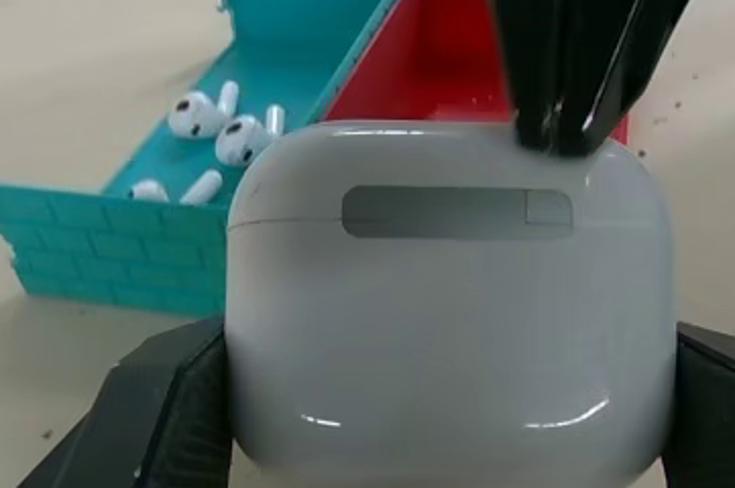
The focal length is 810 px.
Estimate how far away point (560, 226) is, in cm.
8.8
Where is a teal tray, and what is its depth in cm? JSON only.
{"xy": [198, 149], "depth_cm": 27.2}
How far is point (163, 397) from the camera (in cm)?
7.8
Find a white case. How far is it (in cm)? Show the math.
Pixel: (448, 312)
Edges: (227, 308), (674, 314)
Size in the image = sqrt((674 - 227)^2 + (314 - 308)^2) = 447 px
True size ≈ 5.0 cm
Distance = focal length * true size / size in the image = 810 * 5.0 / 447 = 9.1 cm
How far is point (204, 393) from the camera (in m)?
0.086
